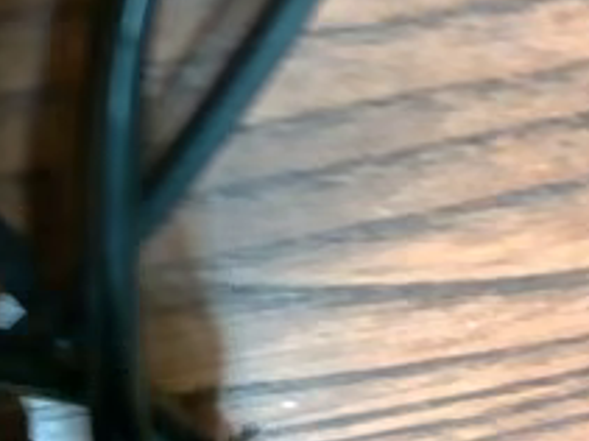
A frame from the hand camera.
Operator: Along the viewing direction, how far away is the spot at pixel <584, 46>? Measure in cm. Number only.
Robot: 9.4
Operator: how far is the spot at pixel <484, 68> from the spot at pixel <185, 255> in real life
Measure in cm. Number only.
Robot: 3.4
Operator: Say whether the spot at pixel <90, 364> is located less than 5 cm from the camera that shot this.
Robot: no
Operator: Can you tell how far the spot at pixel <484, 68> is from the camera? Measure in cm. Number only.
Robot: 9.1
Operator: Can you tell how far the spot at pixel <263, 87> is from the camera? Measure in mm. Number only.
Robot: 83
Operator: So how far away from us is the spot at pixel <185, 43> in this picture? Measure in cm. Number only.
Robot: 7.8
